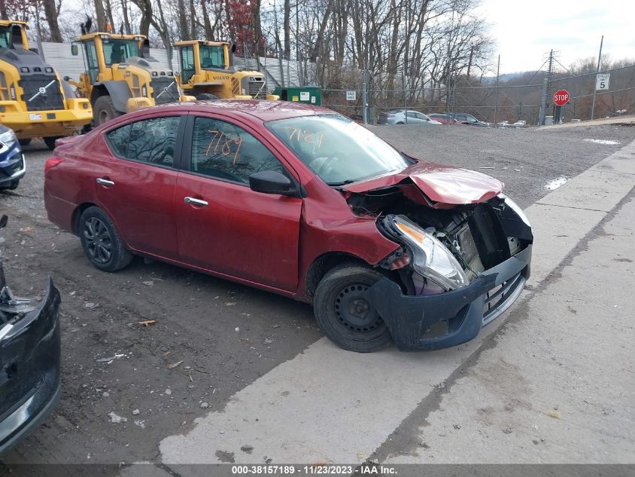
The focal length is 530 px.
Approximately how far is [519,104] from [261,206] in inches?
1002

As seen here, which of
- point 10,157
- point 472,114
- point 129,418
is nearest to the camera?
point 129,418

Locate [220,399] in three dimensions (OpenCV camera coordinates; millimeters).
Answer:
(-601, 1001, 3276)

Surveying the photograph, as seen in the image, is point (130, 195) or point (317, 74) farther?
point (317, 74)

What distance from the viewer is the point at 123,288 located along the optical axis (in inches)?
191

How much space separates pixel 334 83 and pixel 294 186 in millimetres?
26682

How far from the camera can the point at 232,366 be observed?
362 cm

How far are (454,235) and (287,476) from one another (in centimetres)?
206

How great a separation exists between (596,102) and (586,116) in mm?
880

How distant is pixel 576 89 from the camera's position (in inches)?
1092

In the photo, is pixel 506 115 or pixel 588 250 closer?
pixel 588 250

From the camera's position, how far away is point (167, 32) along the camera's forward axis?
3910cm

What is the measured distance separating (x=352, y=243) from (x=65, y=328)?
2.38 m

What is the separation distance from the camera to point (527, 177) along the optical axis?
9.86 m

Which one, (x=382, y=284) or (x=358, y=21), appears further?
(x=358, y=21)

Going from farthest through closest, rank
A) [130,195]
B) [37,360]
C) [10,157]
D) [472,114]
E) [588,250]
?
[472,114], [10,157], [588,250], [130,195], [37,360]

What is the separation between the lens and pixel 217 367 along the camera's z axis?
3.61m

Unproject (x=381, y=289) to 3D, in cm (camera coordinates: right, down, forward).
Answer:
(42, 34, 345)

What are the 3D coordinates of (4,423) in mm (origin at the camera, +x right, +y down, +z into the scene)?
(-1408, 830, 2374)

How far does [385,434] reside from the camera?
9.69 feet

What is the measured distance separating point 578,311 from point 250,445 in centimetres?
301

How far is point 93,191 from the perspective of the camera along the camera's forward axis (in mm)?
4947

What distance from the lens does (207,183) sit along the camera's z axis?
4.24 m
